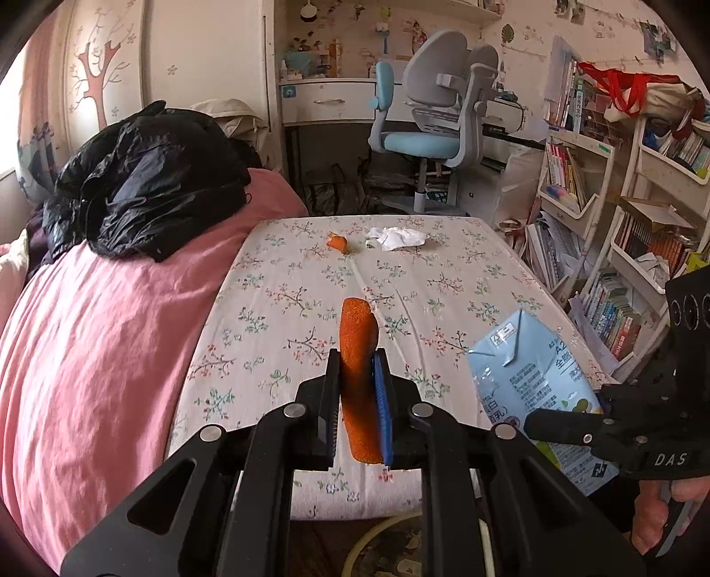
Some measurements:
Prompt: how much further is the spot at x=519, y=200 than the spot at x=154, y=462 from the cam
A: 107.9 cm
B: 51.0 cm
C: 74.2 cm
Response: C: 74.2 cm

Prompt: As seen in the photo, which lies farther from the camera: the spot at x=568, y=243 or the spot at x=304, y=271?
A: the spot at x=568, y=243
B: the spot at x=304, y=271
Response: A: the spot at x=568, y=243

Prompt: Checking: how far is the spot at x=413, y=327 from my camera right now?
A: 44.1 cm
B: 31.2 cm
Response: B: 31.2 cm

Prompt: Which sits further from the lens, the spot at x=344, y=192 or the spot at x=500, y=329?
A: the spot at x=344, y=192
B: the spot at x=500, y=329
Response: A: the spot at x=344, y=192

